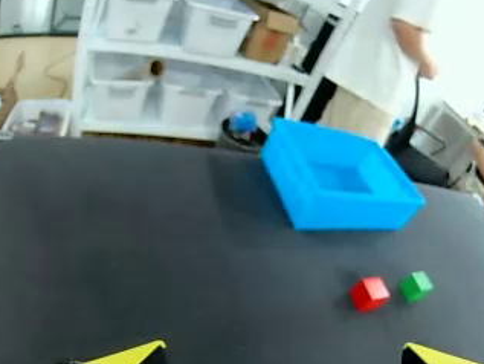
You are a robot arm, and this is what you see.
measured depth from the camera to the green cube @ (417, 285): 41.2 centimetres.
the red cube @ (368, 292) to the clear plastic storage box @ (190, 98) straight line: 133.8 centimetres.
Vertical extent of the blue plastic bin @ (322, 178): 7.1 centimetres.
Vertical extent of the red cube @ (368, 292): 3.1 centimetres.
